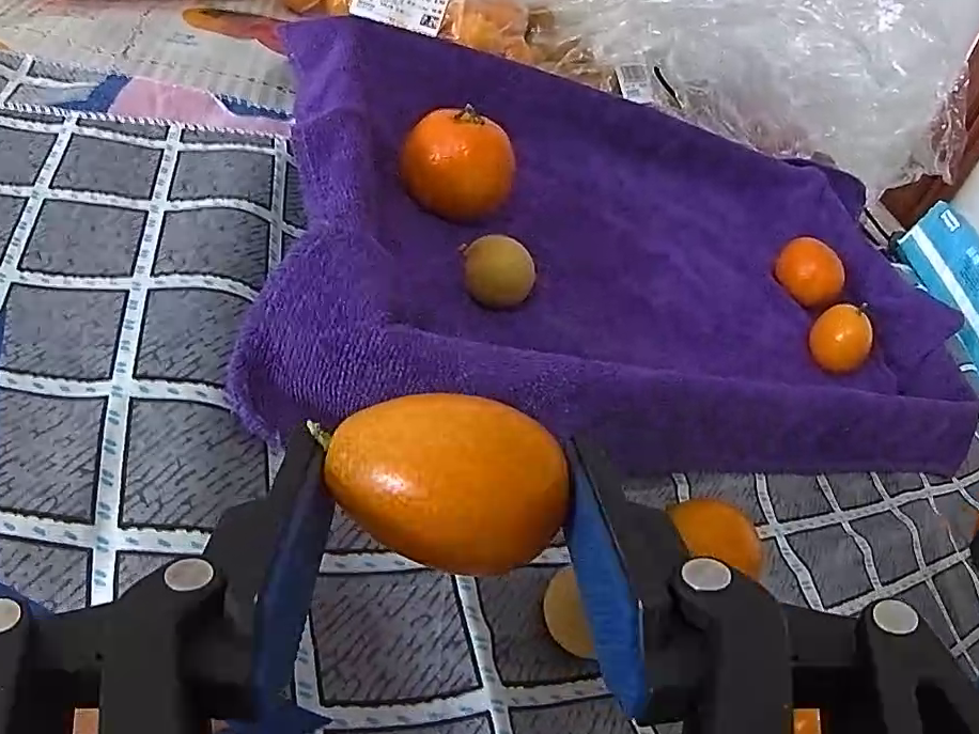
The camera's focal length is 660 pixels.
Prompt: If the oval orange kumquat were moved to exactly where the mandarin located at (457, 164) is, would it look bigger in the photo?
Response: No

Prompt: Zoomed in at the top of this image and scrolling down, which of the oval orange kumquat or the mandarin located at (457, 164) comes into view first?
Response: The mandarin

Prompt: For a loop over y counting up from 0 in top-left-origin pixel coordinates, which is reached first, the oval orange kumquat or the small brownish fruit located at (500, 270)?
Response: The small brownish fruit

